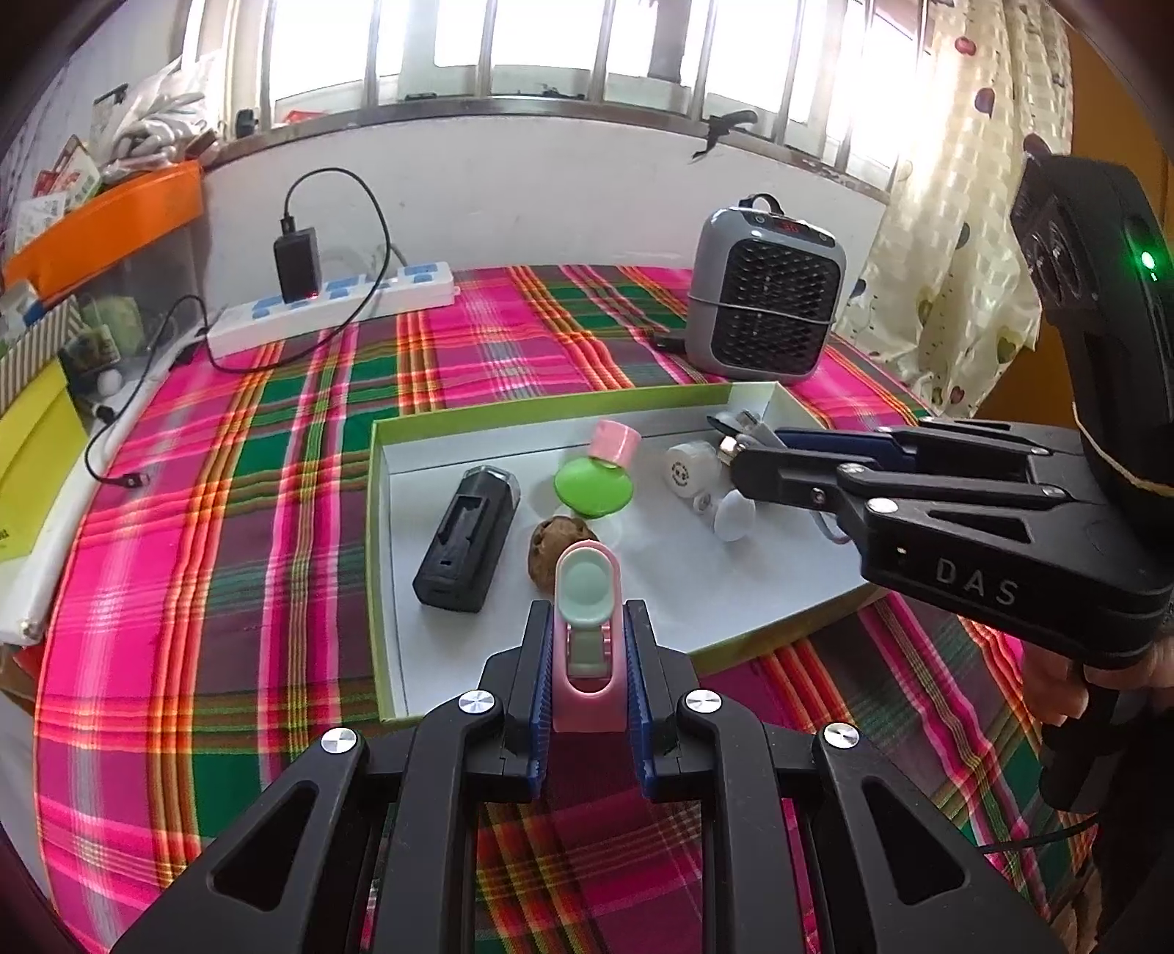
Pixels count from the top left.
1. Asked to hand over the right-hand one of the two as seen in the picture, which would you give, the grey fan heater @ [768, 273] or the pink clip @ [585, 704]?
the grey fan heater
2. Which way, right or left, should the robot turn its wrist to bring the grey fan heater @ [768, 273] to the middle of the picture?
right
3. If a person looks straight into the lens, is the white power strip @ [250, 326] on their right side relative to the pink clip @ [585, 704]?
yes
4. Would taping a card over the right half of the image leave the white power strip @ [250, 326] mostly uncovered?
yes
